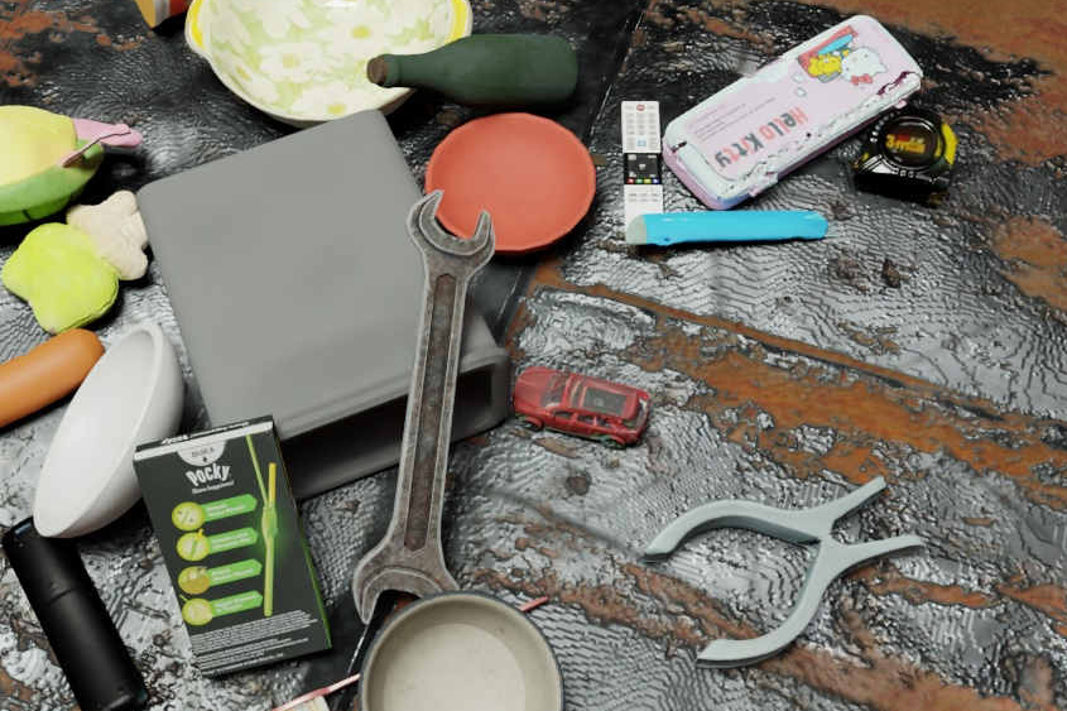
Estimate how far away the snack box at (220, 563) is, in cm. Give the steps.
Opposite edges: (200, 432), (265, 664)
Actual size ≈ 14.3 cm
Size in pixels = √((265 - 200)² + (664 - 432)²) = 241 px
Focal length ≈ 1160 px
Distance = focal length × actual size / size in pixels = 1160 × 14.3 / 241 = 68.8 cm
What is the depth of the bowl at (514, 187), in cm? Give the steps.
Opposite edges: (425, 182), (596, 182)
Actual size ≈ 12.5 cm
Size in pixels = 596 - 425 = 171 px
Distance = focal length × actual size / size in pixels = 1160 × 12.5 / 171 = 84.8 cm
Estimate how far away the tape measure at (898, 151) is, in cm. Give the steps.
Opposite edges: (865, 142), (954, 165)
Actual size ≈ 6.6 cm
Size in pixels = √((954 - 865)² + (165 - 142)²) = 92 px
Distance = focal length × actual size / size in pixels = 1160 × 6.6 / 92 = 83.2 cm
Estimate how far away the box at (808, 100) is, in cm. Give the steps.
Opposite edges: (679, 180), (900, 42)
Actual size ≈ 19.2 cm
Size in pixels = √((900 - 679)² + (180 - 42)²) = 261 px
Distance = focal length × actual size / size in pixels = 1160 × 19.2 / 261 = 85.3 cm
